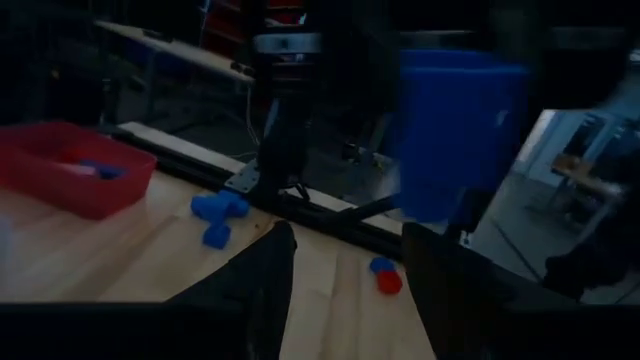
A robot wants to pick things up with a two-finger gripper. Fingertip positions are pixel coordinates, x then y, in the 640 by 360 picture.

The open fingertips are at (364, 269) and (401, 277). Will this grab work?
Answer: Yes

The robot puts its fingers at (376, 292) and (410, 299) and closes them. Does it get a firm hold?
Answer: No

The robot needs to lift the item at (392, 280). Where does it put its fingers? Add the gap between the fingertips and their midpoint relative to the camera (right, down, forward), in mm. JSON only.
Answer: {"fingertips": [[364, 262], [405, 287]], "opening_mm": 81, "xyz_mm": [108, 160, 562]}

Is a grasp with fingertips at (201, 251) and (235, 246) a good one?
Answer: No

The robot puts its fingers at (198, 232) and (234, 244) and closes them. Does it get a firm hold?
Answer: Yes

